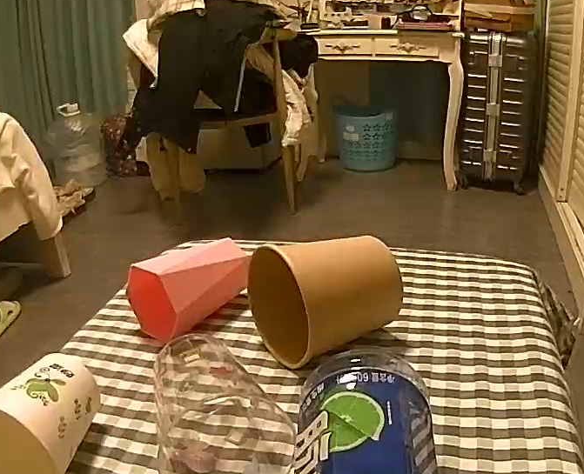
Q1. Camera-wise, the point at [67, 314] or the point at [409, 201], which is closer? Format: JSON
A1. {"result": "point at [67, 314]"}

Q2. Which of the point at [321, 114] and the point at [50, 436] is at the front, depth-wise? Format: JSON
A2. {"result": "point at [50, 436]"}

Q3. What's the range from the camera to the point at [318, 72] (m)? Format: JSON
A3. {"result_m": 2.63}

